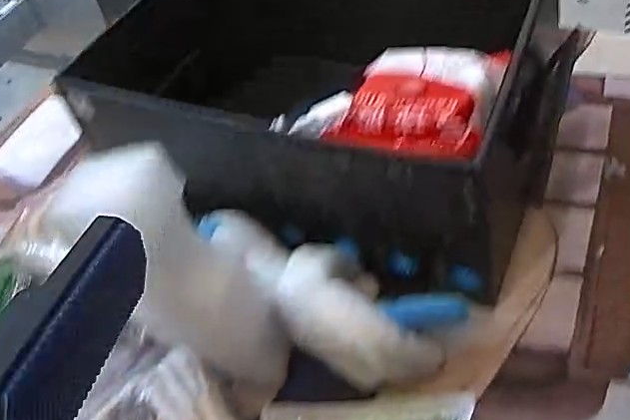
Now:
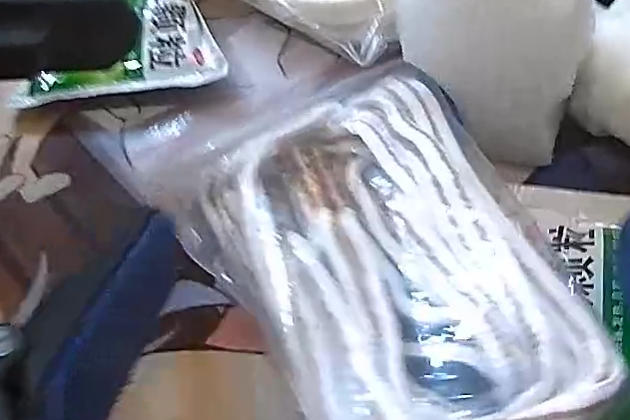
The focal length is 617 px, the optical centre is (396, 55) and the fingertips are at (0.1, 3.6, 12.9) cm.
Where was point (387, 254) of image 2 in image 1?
out of view
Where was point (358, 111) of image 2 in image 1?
[151, 382]
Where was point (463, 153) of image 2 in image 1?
[210, 401]
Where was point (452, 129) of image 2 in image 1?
[195, 382]
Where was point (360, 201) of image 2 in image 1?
out of view
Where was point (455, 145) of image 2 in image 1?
[205, 396]
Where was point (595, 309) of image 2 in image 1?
out of view
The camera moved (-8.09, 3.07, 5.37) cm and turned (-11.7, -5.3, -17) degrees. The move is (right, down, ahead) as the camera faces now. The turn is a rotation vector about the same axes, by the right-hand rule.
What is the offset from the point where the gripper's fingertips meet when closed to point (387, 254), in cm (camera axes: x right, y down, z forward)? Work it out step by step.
Match in image 1: out of view, so can't triangulate
Depth by eye: about 10.7 cm
Right of the camera: about -0.2 cm
Down from the camera: about 3.6 cm
From the fingertips = (right, down, depth) - fingertips = (-0.2, 3.6, 10.7) - (0.1, 3.6, 12.9) = (-0.3, 0.0, -2.2) cm
Would the fingertips close on that exact spot? yes
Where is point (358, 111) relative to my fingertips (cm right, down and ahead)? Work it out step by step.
Match in image 1: (151, 382)
Lens distortion: too large to triangulate
Depth by eye: about 13.3 cm
Right of the camera = (x - centre x) * depth / focal length = (358 - 396) * 13.3 / 617 = -0.8 cm
Down from the camera = (y - centre y) * depth / focal length = (111 - 55) * 13.3 / 617 = 1.2 cm
From the fingertips = (right, down, depth) - fingertips = (-0.8, 1.2, 13.3) - (0.1, 3.6, 12.9) = (-0.9, -2.4, 0.4) cm
Would the fingertips close on that exact spot? no
